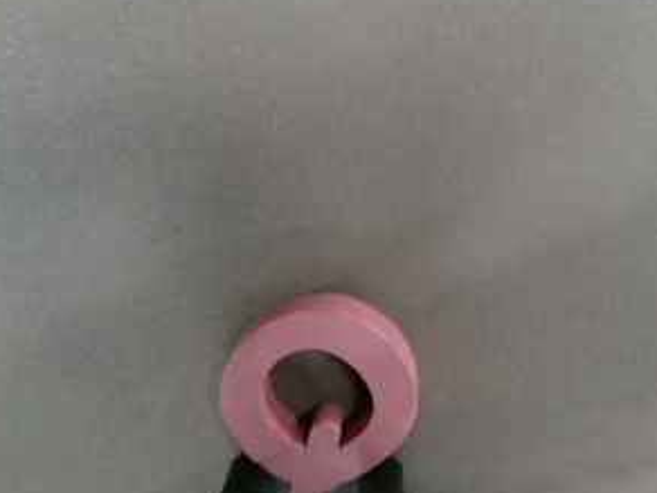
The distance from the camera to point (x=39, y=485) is 6.5 inches.
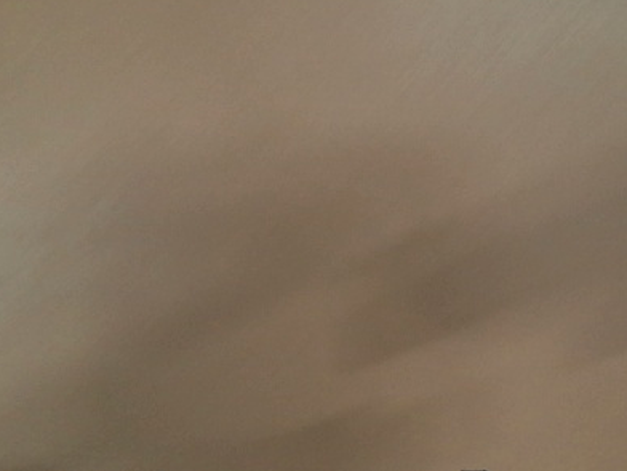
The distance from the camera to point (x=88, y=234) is 8.6 inches.
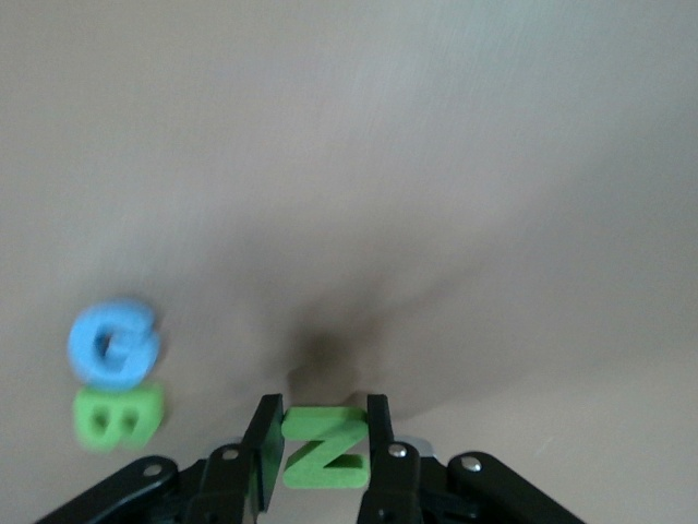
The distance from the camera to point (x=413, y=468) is 4.3 inches.
